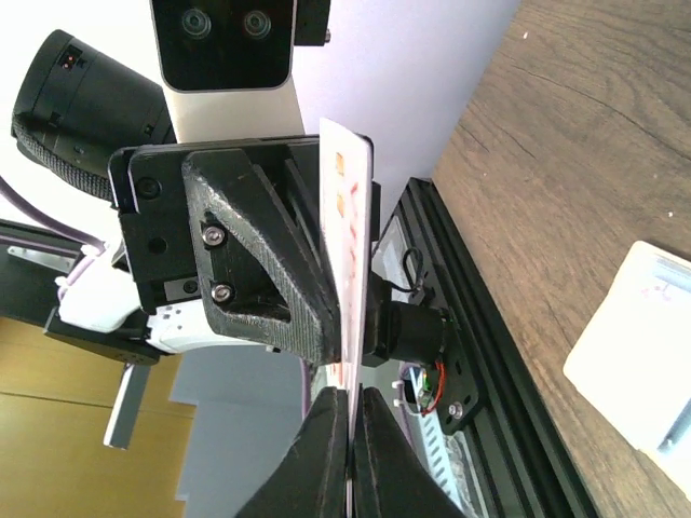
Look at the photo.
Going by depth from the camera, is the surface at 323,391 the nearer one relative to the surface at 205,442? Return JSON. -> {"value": true}
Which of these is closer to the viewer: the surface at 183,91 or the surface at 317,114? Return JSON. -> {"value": "surface at 183,91"}
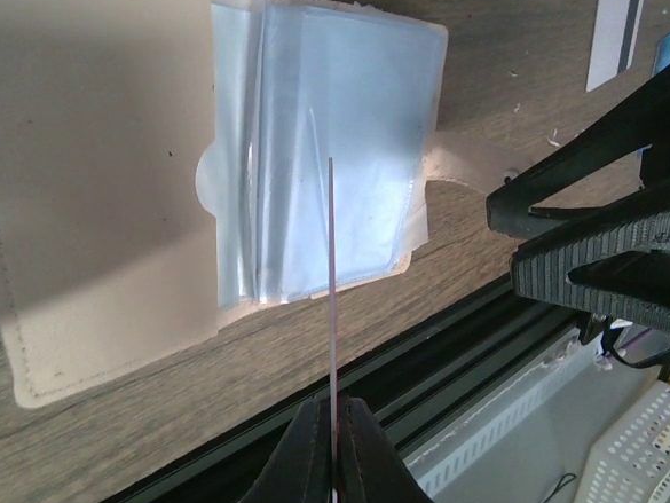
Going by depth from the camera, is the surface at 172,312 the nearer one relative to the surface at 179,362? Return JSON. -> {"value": true}
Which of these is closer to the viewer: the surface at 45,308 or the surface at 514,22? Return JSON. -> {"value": "surface at 45,308"}
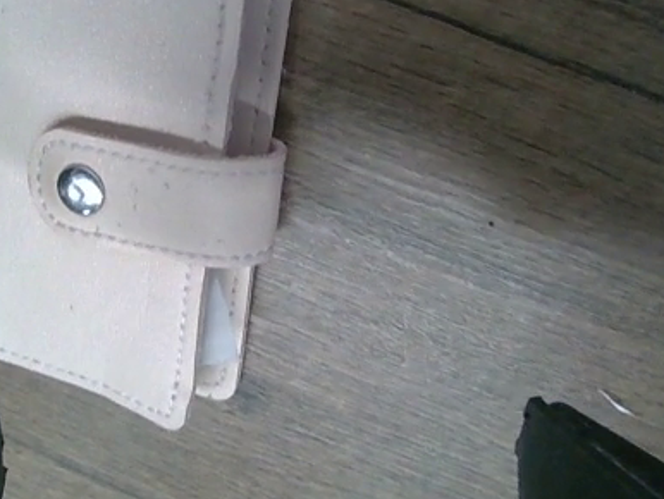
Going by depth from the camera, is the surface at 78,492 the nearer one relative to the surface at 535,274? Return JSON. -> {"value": false}
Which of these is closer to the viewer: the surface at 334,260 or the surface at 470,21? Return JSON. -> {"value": "surface at 470,21"}
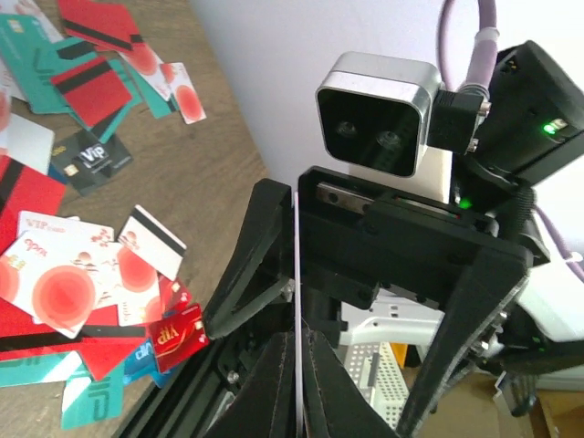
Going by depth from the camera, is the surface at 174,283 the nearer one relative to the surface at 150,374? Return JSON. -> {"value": false}
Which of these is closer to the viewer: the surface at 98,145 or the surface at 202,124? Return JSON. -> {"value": "surface at 98,145"}
